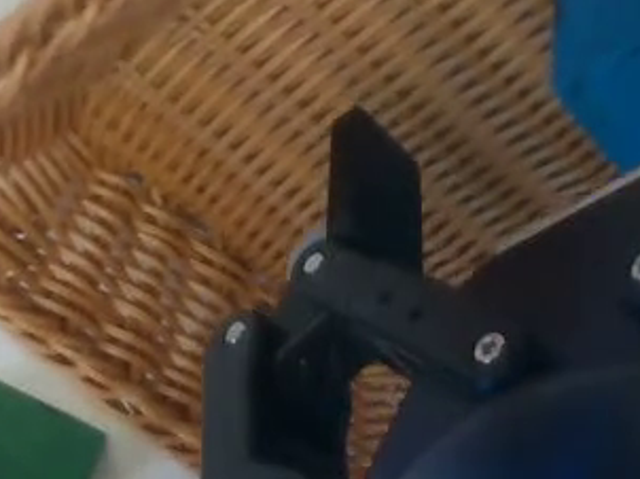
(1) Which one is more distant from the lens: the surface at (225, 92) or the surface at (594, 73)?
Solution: The surface at (225, 92)
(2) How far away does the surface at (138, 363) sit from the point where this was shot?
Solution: About 36.2 cm
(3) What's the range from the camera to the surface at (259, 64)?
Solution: About 34.5 cm
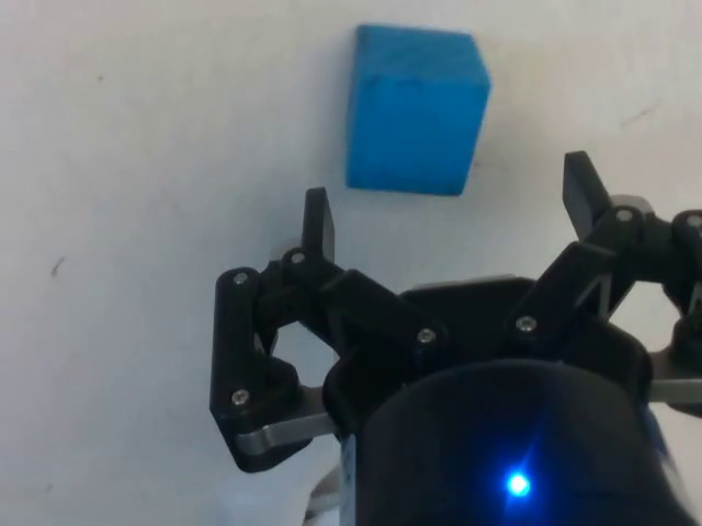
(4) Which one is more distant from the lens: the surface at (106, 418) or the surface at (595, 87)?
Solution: The surface at (106, 418)
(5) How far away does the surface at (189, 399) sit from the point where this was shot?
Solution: About 43.0 cm
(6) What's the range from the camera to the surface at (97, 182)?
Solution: About 32.6 cm
